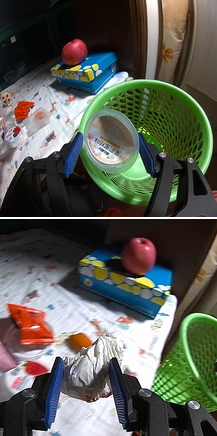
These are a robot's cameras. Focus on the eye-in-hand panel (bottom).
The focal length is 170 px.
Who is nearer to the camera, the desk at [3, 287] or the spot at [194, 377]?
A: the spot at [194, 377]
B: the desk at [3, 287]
A
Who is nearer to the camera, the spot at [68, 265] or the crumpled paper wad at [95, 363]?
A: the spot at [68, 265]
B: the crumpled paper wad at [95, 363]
B
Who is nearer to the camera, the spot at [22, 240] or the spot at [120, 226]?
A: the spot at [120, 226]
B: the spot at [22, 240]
A
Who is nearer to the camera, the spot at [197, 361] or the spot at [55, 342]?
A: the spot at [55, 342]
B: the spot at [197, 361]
A
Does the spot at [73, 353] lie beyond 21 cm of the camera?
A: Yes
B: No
A
